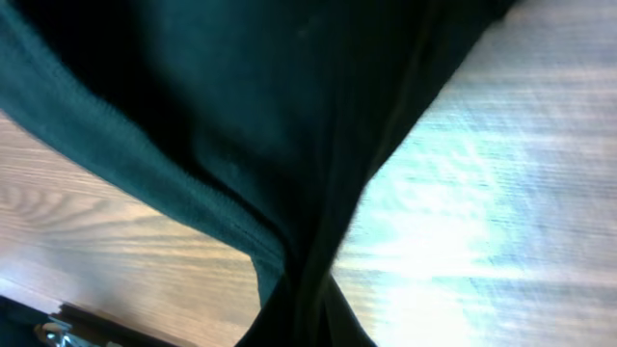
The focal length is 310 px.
> Work out how far the gripper fingertips are from the fabric at (236,105). Answer in metres. Reply in plain English.
From the end effector fingertips to the fabric at (236,105) it is 0.082 metres.
